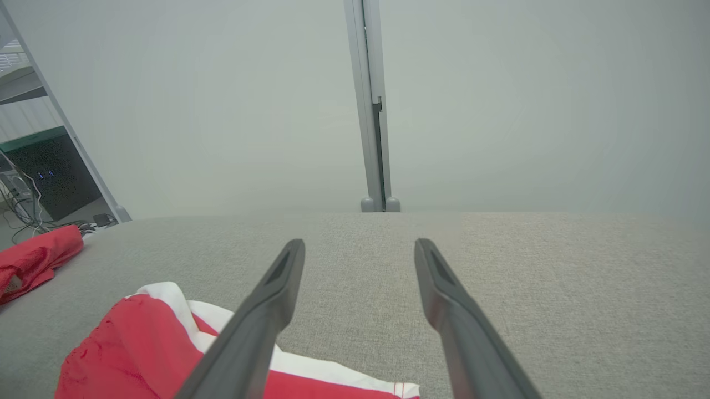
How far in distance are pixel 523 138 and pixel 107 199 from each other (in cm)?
139.3

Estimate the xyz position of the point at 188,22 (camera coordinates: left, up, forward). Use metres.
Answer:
(0.406, 0.486, 0.650)

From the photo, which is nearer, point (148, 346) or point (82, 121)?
point (148, 346)

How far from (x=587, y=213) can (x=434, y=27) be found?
45.6 centimetres

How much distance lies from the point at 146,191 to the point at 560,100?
1.257 meters

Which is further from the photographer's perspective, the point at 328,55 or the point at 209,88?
the point at 209,88

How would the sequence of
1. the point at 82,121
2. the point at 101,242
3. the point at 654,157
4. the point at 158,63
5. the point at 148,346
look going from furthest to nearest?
the point at 82,121, the point at 158,63, the point at 654,157, the point at 101,242, the point at 148,346

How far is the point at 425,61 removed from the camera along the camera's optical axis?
0.589 m

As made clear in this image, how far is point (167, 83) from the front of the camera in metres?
0.741

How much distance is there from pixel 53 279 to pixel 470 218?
0.645m

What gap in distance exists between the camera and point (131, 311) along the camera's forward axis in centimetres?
22.9

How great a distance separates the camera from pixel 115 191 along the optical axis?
0.997 metres

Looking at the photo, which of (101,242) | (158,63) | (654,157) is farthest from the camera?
(158,63)

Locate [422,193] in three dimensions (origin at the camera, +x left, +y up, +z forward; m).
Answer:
(-0.184, 0.077, 0.747)

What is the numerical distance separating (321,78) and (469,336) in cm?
70.5

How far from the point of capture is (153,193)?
37.83 inches

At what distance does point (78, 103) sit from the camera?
833mm

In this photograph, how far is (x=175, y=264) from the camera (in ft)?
1.253

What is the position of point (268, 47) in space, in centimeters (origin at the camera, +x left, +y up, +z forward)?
(20.5, 41.4, 64.3)

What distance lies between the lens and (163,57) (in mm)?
706

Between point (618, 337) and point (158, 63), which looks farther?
point (158, 63)

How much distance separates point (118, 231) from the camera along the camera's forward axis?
0.548 m

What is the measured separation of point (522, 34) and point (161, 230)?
0.800m
